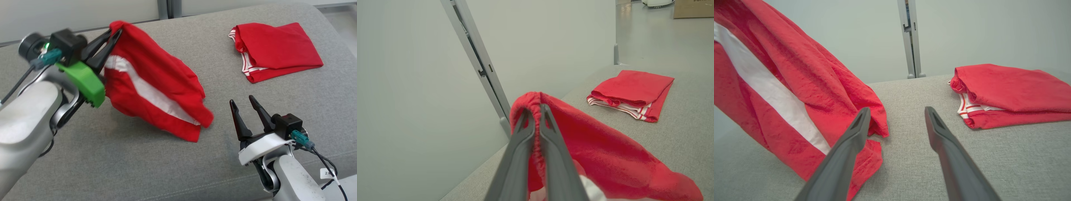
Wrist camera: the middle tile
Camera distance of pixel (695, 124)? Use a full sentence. Seen from the camera, pixel (695, 124) lies at a depth of 37.6 cm.
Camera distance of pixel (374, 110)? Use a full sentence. Seen from the camera, pixel (374, 110) lies at a depth of 38.1 cm.
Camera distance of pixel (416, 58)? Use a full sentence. Seen from the camera, pixel (416, 58) lies at a depth of 41.1 cm.
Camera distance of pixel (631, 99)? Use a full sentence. Seen from the camera, pixel (631, 99) lies at a depth of 44.0 cm.
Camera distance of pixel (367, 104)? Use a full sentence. Seen from the camera, pixel (367, 104) lies at a depth of 37.0 cm.
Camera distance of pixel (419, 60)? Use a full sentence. Seen from the camera, pixel (419, 60) lies at a depth of 41.6 cm.
